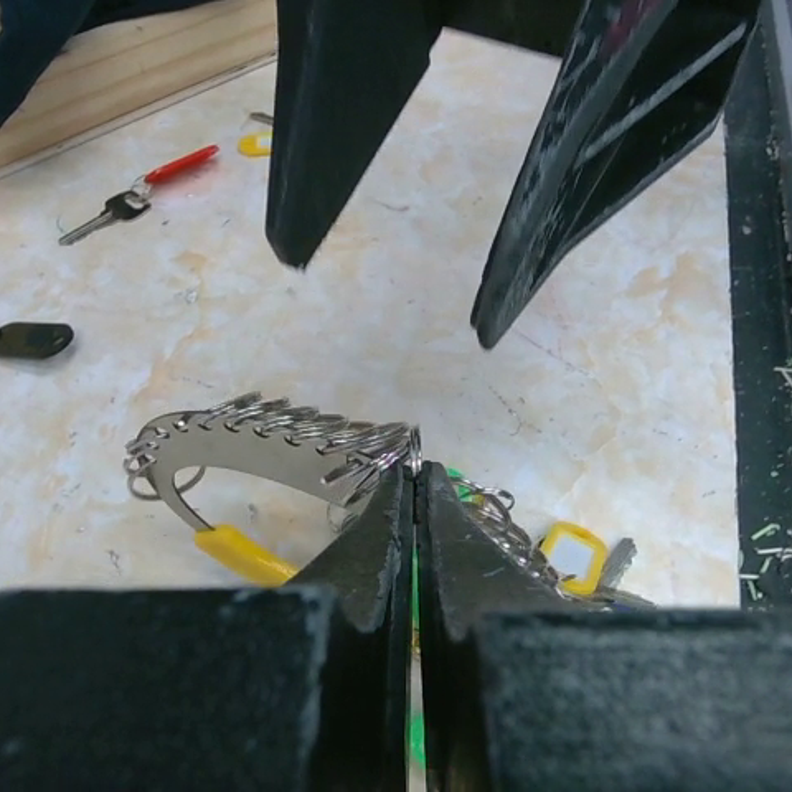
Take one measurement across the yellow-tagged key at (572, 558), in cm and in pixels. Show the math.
Actual size: about 2.4 cm
Endpoints: (542, 543), (601, 572)
Size in the image = sqrt((601 - 542)^2 + (572 - 543)^2) = 66 px
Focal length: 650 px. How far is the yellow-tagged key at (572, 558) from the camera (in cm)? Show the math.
Distance from the camera = focal length * actual size / size in the image = 650 * 2.4 / 66 = 23.6 cm
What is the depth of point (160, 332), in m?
0.31
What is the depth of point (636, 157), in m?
0.14
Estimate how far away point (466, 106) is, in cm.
42.9
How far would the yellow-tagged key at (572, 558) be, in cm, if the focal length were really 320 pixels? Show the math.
Distance from the camera = focal length * actual size / size in the image = 320 * 2.4 / 66 = 11.6 cm
